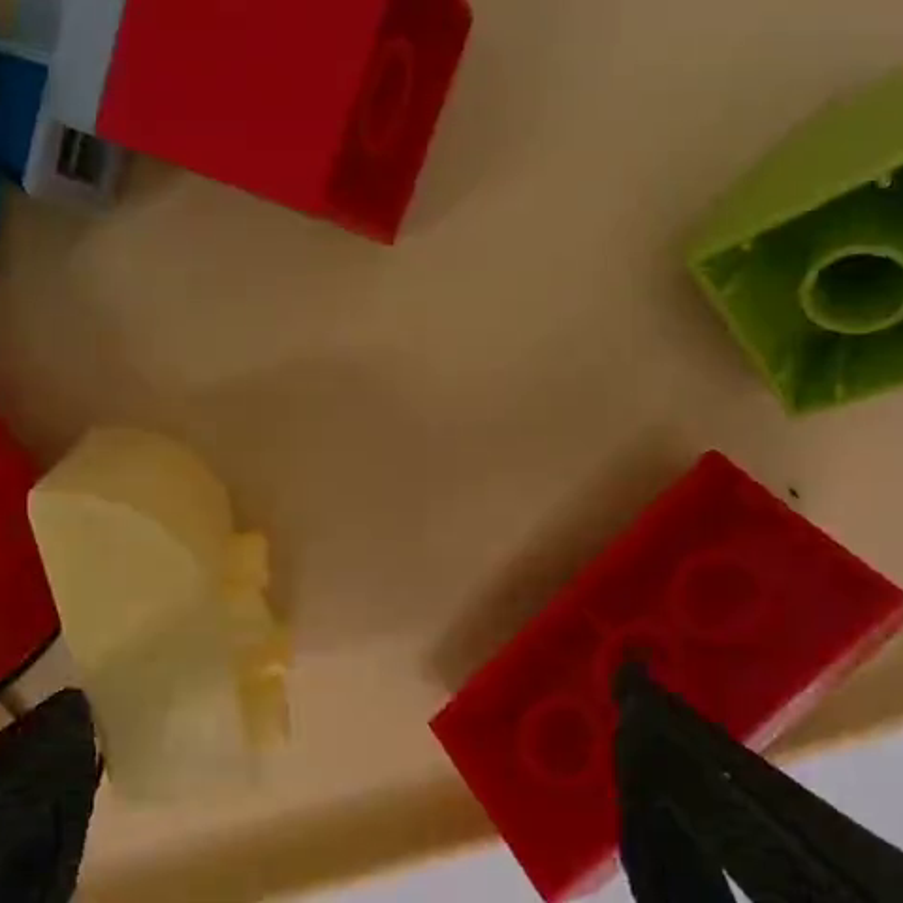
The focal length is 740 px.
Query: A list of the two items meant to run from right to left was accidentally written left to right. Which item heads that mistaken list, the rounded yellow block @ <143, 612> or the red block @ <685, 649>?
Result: the rounded yellow block
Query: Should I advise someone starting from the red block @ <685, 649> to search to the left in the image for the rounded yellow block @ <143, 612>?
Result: yes
